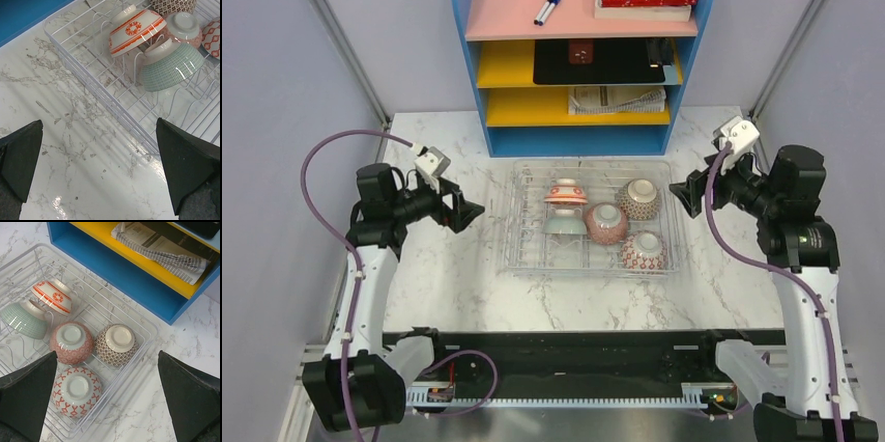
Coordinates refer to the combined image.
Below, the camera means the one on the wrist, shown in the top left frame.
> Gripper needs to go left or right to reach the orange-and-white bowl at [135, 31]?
Right, I think.
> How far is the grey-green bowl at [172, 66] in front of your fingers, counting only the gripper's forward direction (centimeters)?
That'd be 14.9 cm.
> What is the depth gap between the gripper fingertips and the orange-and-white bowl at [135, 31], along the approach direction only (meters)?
Close to 0.203 m.
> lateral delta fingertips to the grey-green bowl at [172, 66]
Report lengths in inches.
Roughly 4.4 in to the right.
